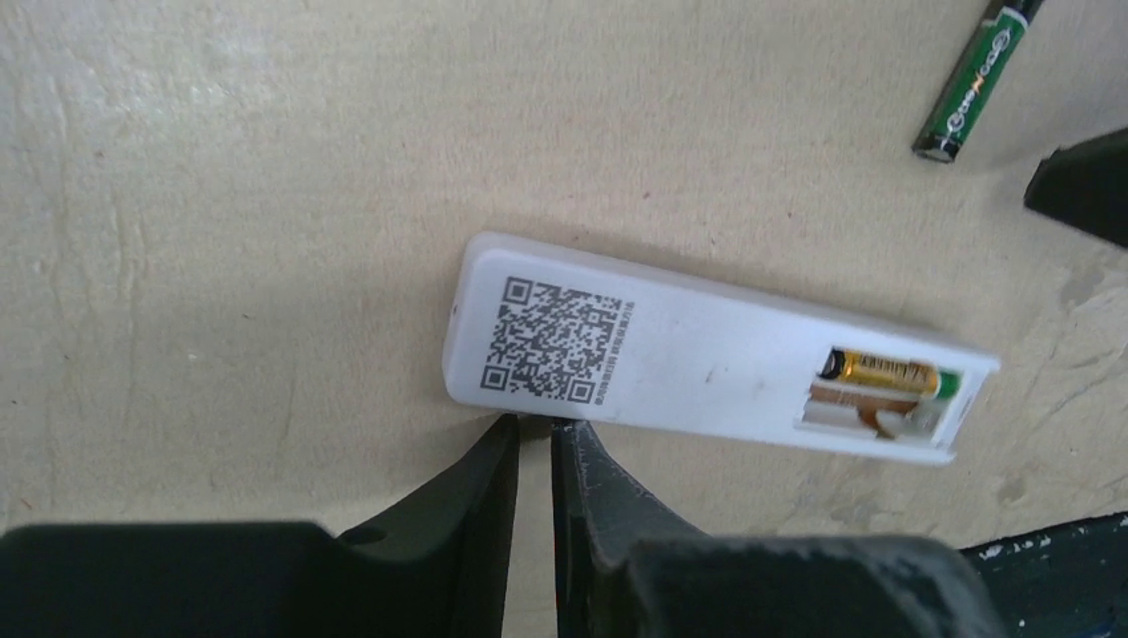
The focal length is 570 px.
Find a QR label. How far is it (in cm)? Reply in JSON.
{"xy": [555, 340], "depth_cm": 12.3}
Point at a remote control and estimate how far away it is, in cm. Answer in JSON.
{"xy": [693, 351], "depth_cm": 13.1}
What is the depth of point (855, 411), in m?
0.15
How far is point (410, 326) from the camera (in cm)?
13.4
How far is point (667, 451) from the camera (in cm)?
16.6
